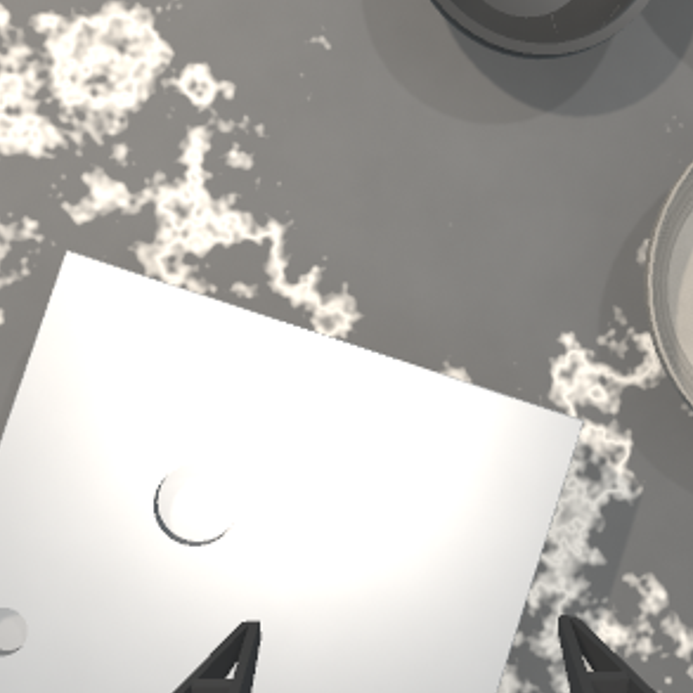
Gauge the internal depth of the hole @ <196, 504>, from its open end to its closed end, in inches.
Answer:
roughly 0.3 inches
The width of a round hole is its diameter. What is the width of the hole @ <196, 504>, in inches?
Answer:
roughly 1.1 inches
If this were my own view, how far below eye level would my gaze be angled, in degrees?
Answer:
roughly 89°
